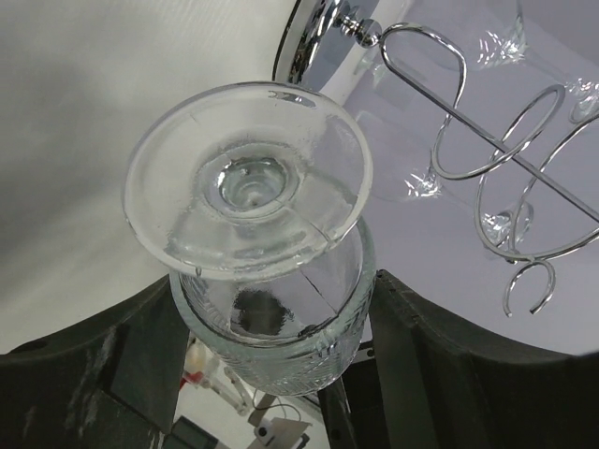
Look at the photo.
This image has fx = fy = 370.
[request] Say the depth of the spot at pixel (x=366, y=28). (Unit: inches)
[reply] Roughly 10.6 in.
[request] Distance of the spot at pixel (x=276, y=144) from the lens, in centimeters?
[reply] Roughly 9.5 cm.
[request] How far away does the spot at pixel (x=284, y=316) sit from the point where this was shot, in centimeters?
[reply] Roughly 10.3 cm.
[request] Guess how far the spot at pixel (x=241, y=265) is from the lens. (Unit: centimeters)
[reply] Roughly 8.1 cm.
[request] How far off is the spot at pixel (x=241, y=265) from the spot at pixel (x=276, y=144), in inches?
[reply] Roughly 1.3 in.
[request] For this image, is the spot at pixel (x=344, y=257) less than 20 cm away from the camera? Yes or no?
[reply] Yes.
